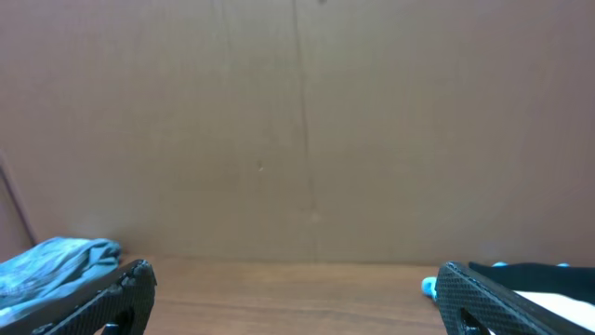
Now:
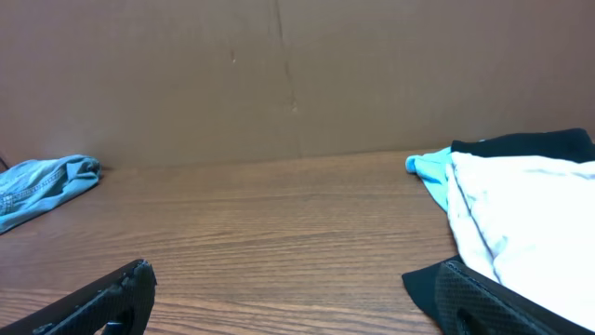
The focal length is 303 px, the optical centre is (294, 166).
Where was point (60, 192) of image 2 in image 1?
[79, 277]
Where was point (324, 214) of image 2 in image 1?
out of view
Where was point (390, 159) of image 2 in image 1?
[405, 275]
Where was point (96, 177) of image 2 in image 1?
[116, 262]
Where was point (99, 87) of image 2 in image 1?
[135, 179]
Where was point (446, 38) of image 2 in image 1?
[458, 167]
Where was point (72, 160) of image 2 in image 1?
[96, 245]
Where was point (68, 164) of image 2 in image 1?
[92, 248]
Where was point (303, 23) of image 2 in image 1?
[327, 144]
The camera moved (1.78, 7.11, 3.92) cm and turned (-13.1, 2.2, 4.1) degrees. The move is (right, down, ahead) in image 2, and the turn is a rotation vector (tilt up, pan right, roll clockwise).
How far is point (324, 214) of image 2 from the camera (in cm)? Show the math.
In image 1: out of view, so can't triangulate
Estimated depth ≈ 45.0 cm
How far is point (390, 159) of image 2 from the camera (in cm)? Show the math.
In image 1: (405, 275)
Lens distortion: small
With the camera's turn undone = (405, 275) rotated by (13.1, -2.2, -4.1) degrees = (391, 194)
Parallax in y = 194 − 159 = 35 px
Pixels from centre = 194 − 166 = 28 px
Depth = (focal length × move down − pixels from centre × move ahead) ÷ parallax = (303 × 7.11 − 28 × 3.92) ÷ 35 = (2154.33 − 109.76) ÷ 35 = 2044.57 ÷ 35 = 58.4 cm
